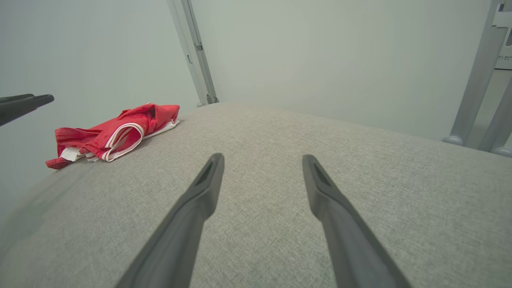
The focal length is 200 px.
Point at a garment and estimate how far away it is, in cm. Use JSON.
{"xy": [104, 142], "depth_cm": 33.9}
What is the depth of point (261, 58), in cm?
73.3
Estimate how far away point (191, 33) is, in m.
0.896
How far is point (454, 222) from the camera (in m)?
0.136
